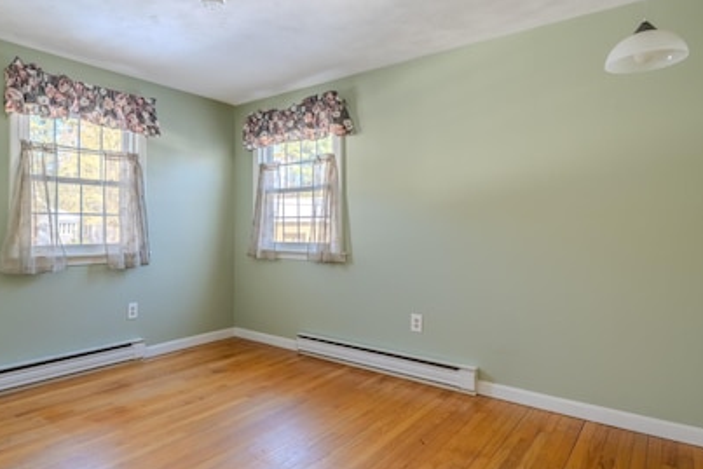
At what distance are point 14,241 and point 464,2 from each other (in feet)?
10.3

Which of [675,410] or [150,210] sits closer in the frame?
[675,410]

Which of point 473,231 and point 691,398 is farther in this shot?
point 473,231

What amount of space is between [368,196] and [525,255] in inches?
47.9

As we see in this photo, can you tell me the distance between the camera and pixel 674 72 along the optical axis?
8.69ft

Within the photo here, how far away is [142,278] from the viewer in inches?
140

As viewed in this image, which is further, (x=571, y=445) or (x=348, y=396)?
(x=348, y=396)

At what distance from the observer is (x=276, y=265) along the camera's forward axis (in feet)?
13.6

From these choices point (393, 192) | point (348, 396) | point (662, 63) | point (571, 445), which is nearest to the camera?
point (662, 63)

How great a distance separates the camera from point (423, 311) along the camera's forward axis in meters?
3.39

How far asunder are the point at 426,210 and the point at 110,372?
2663 millimetres

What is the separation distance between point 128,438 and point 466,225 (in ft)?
8.10

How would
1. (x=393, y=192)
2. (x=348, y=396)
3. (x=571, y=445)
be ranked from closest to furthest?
(x=571, y=445) < (x=348, y=396) < (x=393, y=192)

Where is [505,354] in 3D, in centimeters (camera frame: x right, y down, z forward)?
(96, 79, 308)

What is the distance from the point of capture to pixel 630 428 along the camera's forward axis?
2715mm

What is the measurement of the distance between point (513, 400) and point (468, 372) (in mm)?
305

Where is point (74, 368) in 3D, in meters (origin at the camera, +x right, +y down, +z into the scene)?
(-2.04, 0.99, 2.99)

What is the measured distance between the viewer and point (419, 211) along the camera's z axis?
3411mm

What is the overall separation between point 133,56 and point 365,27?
1678 millimetres

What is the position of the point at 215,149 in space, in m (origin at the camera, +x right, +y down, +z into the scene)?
(-1.34, -0.83, 4.22)

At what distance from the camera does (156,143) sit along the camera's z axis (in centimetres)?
366

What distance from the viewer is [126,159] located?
339 centimetres

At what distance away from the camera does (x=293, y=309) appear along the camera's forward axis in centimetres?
404
